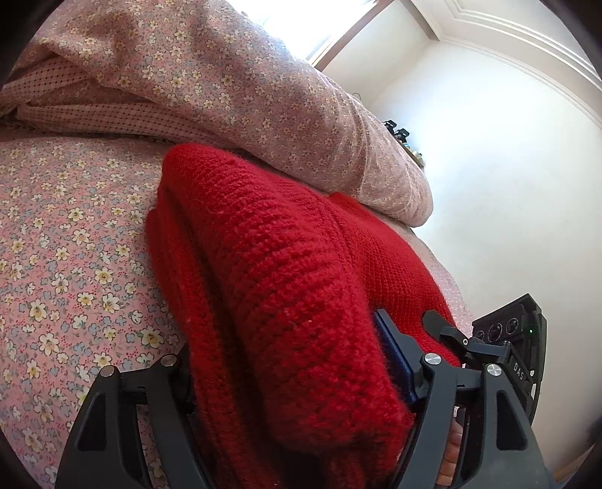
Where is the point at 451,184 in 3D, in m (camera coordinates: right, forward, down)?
(1.189, 1.457, -0.504)

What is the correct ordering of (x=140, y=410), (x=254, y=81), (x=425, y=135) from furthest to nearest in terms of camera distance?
(x=425, y=135) > (x=254, y=81) > (x=140, y=410)

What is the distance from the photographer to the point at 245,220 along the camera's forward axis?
0.076 meters

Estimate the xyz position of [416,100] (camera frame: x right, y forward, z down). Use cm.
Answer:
(115.8, 170.1, -149.4)

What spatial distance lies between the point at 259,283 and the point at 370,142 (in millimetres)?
324

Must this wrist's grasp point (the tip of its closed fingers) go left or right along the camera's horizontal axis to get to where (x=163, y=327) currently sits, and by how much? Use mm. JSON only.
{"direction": "left", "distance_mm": 76}

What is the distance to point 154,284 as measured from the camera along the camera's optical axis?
0.373 ft

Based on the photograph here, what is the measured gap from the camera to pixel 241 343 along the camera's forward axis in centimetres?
7.3

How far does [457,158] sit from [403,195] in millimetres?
1551

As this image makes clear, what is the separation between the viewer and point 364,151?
11.92 inches

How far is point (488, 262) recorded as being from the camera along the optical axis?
3.881 ft

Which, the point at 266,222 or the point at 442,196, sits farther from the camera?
the point at 442,196

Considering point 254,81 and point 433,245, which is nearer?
point 254,81

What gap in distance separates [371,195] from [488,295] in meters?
1.464

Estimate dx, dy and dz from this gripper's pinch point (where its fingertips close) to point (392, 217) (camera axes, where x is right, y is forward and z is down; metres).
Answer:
(0.221, 0.382, -0.109)

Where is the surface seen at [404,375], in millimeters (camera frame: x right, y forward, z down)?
(38, 68, 47)

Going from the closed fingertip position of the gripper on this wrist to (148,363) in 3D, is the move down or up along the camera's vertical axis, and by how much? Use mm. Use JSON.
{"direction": "down", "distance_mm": 23}

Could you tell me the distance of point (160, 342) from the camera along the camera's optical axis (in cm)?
9.5

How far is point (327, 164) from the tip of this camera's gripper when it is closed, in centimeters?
21.6

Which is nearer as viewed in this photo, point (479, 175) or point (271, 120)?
point (271, 120)

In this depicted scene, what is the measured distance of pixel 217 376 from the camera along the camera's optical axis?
2.55 inches

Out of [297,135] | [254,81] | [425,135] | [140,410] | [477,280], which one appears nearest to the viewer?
[140,410]

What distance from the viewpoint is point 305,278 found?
69mm

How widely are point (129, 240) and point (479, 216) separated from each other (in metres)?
1.841

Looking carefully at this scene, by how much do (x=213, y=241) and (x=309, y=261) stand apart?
0.117 ft

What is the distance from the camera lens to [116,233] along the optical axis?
111 mm

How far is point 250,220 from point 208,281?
2.9 centimetres
